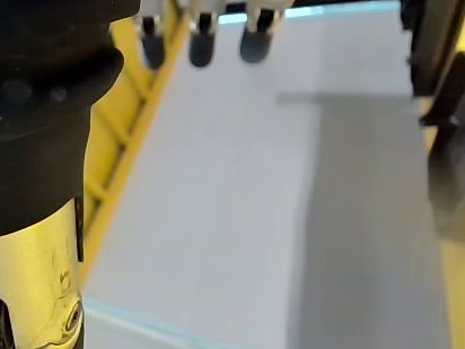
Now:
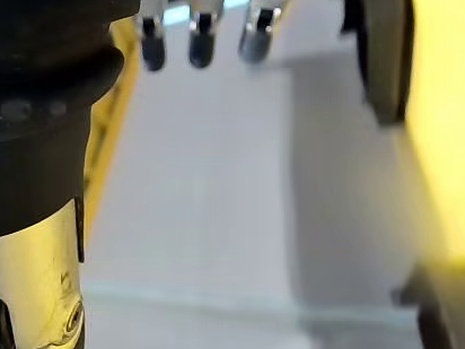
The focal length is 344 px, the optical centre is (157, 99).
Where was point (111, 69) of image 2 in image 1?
on the gripper
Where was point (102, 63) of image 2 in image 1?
on the gripper
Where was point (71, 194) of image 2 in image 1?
on the gripper
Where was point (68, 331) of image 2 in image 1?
on the gripper
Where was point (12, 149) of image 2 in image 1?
on the gripper
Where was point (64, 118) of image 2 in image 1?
on the gripper
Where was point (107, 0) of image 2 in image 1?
on the gripper
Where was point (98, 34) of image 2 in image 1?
on the gripper
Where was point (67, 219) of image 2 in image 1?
on the gripper
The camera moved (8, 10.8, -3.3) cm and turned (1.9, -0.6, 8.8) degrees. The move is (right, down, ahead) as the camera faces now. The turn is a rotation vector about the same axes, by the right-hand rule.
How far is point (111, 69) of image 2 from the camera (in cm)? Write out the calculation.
Same point in image 1: it moves with the camera, so can't triangulate
Depth by eye ~ 7.0 cm
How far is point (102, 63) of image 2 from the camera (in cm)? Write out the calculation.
Same point in image 1: it moves with the camera, so can't triangulate
Depth by eye ~ 6.8 cm
